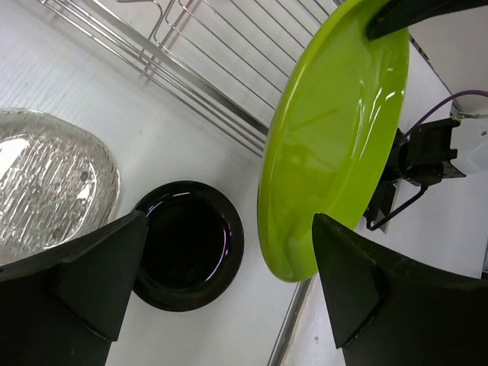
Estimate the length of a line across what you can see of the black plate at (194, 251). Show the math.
True size ≈ 14.8 cm
Edge pixels: (188, 310), (189, 181)
Apparent size = √((189 - 188)² + (310 - 181)²) = 129 px
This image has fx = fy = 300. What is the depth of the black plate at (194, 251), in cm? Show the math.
Distance = focal length × true size / apparent size = 300 × 14.8 / 129 = 34.4 cm
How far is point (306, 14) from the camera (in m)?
0.49
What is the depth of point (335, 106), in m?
0.17
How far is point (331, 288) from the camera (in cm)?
11.7
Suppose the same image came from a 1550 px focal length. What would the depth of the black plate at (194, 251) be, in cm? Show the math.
Distance = focal length × true size / apparent size = 1550 × 14.8 / 129 = 177.8 cm
